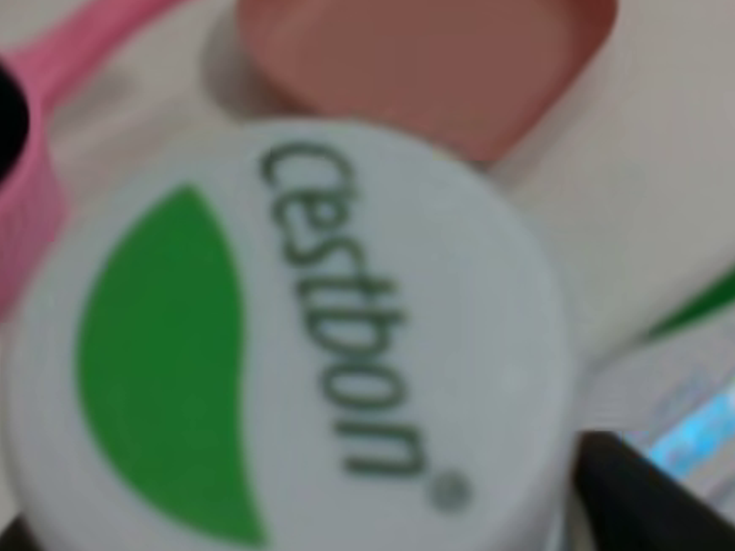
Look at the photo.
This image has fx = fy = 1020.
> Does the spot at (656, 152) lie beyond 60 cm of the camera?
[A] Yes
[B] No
[B]
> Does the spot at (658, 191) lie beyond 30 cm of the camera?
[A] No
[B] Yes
[B]
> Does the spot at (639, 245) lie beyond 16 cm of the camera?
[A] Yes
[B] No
[A]
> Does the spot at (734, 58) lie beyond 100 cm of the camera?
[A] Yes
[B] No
[B]
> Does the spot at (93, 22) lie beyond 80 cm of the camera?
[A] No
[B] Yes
[A]
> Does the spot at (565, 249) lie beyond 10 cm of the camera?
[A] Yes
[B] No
[A]
